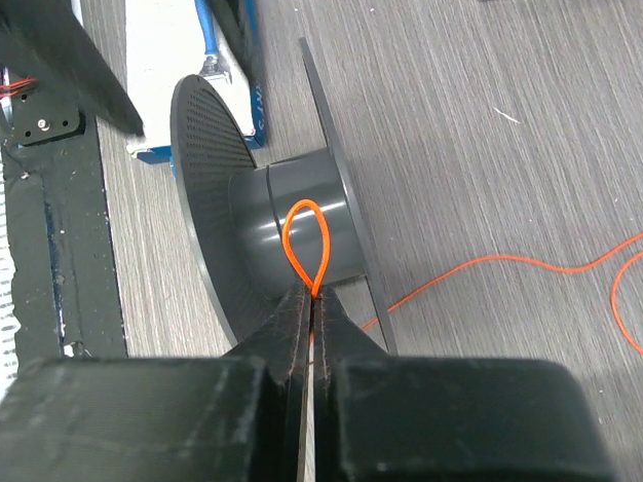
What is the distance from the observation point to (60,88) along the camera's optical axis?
0.128 metres

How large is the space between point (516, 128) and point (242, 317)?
29.4 cm

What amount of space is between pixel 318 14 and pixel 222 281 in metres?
0.319

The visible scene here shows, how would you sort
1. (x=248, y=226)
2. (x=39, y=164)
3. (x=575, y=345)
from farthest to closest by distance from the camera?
(x=39, y=164), (x=575, y=345), (x=248, y=226)

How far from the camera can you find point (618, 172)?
0.332 meters

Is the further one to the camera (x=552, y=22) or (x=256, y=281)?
(x=552, y=22)

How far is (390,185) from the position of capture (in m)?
0.352

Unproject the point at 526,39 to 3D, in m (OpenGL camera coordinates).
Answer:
(0.183, 0.180, -0.357)

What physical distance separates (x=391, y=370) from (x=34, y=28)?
0.471 feet

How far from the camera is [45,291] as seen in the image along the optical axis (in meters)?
0.371

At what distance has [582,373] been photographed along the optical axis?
31.3cm

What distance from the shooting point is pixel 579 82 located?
346 millimetres

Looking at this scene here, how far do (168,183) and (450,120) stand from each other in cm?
26.3

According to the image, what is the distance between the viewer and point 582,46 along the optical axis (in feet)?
1.150

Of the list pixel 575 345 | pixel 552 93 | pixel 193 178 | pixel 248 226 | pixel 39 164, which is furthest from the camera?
pixel 39 164

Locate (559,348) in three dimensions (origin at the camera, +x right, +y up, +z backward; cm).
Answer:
(18.9, -8.6, -31.7)

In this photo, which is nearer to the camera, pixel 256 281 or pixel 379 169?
pixel 256 281

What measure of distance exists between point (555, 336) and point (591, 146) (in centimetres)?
16.2

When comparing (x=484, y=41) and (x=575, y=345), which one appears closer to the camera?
(x=575, y=345)

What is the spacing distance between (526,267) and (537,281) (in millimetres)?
14

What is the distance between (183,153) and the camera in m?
0.172

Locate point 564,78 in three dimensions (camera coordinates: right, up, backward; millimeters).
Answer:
(211, 141, -348)

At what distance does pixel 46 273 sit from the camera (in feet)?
1.224
